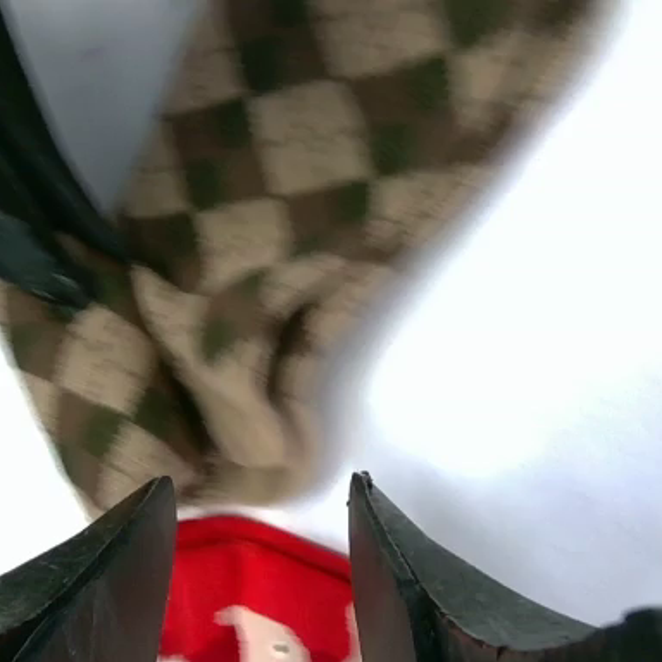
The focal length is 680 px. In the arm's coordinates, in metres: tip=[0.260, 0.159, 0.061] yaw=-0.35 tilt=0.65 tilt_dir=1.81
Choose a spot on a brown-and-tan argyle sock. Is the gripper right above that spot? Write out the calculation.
Brown-and-tan argyle sock: at (331, 130)
Spot straight below the gripper: (338, 417)
Gap right in the picture ≈ 0.000 m
Gap up in the picture ≈ 0.076 m
Picture right, in the arm's axes = (cos(yaw), sin(yaw)) = (cos(-0.35), sin(-0.35)) = (0.939, -0.343)
Picture up, in the arm's axes = (-sin(yaw), cos(yaw)) = (0.343, 0.939)
Move = gap right × picture right + gap up × picture up = 0.000 × (0.939, -0.343) + 0.076 × (0.343, 0.939) = (0.026, 0.071) m
Goal = tip + move = (0.260, 0.159) + (0.026, 0.071) = (0.286, 0.230) m
Distance to move = √(0.026² + 0.071²) = 0.076 m
Lined up (within 0.02 m)? 0.076 ≥ 0.02, so no
